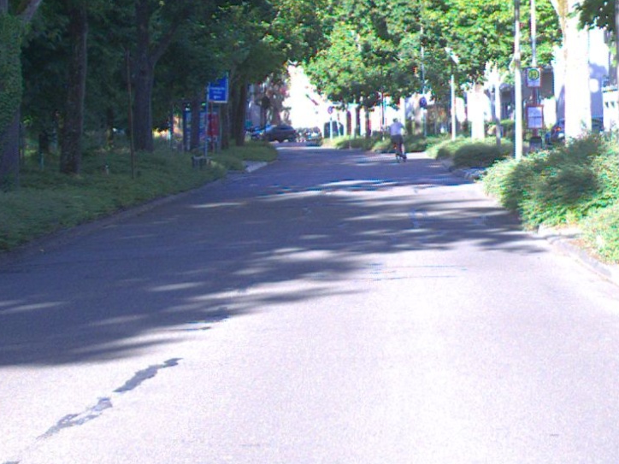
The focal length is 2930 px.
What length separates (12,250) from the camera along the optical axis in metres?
35.4

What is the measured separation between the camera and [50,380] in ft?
58.3

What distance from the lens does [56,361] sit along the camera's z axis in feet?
63.0

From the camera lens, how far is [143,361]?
62.0 feet

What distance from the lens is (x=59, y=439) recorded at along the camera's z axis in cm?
1433

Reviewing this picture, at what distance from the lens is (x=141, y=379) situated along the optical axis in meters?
17.4

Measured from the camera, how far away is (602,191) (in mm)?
41271
